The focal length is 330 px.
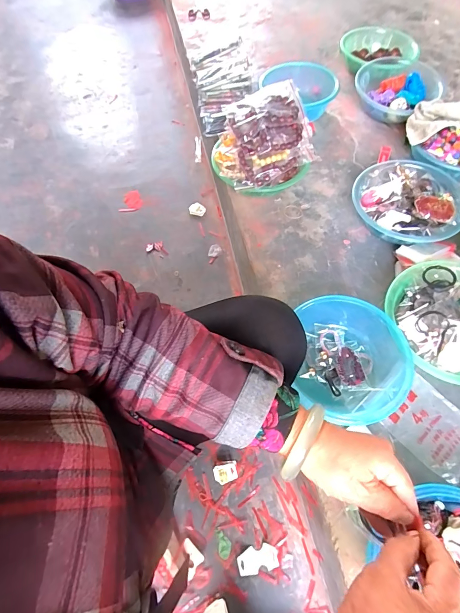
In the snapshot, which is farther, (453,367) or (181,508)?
(181,508)

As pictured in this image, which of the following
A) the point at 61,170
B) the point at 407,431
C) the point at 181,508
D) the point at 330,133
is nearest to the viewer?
the point at 407,431

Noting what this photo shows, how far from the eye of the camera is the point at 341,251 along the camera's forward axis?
75.1cm

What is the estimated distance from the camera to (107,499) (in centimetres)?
22.0

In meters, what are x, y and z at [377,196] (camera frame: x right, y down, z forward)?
(0.328, -0.246, 0.735)

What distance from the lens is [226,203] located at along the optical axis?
35.04 inches

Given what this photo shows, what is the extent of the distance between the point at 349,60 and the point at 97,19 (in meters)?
1.483

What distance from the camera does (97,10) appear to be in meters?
1.722

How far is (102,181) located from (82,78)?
2.298 ft

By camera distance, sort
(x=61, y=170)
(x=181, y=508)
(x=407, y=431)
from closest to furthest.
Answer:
(x=407, y=431) → (x=181, y=508) → (x=61, y=170)

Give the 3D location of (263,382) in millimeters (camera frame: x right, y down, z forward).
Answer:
(31, 71, 306)

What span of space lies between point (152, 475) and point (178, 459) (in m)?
0.061

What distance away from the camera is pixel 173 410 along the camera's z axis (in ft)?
1.004

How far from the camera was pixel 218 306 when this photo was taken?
0.412 m

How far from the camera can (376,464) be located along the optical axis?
0.911 feet

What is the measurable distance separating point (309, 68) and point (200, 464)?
3.621ft

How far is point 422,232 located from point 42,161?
1263mm

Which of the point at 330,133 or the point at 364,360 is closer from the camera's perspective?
the point at 364,360

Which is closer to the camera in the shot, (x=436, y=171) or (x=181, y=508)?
(x=181, y=508)

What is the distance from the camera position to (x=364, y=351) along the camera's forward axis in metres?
0.619

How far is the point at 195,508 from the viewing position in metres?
0.681

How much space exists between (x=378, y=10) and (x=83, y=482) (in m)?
1.818

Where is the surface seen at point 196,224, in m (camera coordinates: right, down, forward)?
(-0.107, -0.259, 1.045)
